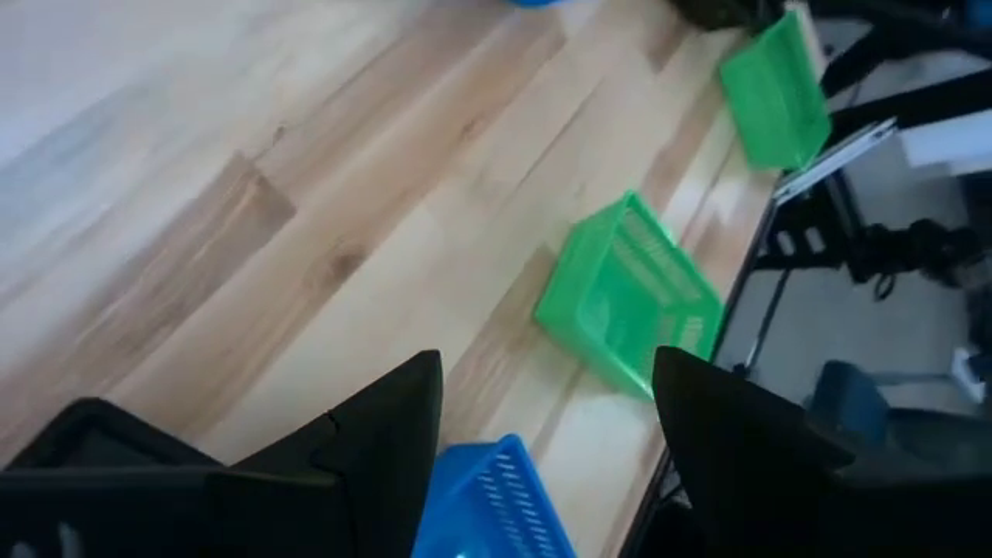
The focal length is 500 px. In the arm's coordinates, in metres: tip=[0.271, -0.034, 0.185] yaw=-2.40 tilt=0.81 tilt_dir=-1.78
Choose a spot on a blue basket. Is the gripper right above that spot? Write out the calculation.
Blue basket: pixel (490, 518)
Spot straight below the gripper: (276, 347)
Gap right in the picture ~ 0.130 m
Gap up in the picture ~ -0.111 m
Picture right, in the arm's axes = (cos(yaw), sin(yaw)) = (cos(-2.40), sin(-2.40)) = (-0.737, -0.675)
Picture up, in the arm's axes = (-sin(yaw), cos(yaw)) = (0.675, -0.737)
Move = gap right * picture right + gap up * picture up = 0.130 * (-0.737, -0.675) + (-0.111) * (0.675, -0.737) = (-0.171, -0.006) m
New position = tip + move = (0.271, -0.034) + (-0.171, -0.006) = (0.100, -0.040) m
Distance to move = sqrt((-0.171)**2 + (-0.006)**2) = 0.171 m
Lined up (within 0.02 m)? 0.171 >= 0.02, so no
